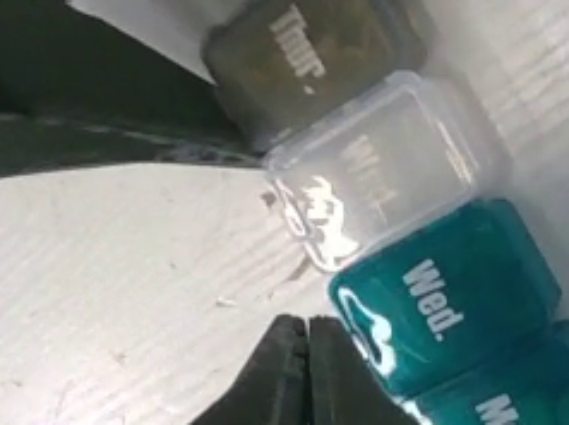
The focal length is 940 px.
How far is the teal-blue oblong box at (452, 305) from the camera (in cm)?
18.3
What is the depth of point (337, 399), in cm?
10.6
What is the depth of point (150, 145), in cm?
17.6
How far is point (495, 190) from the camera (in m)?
0.199
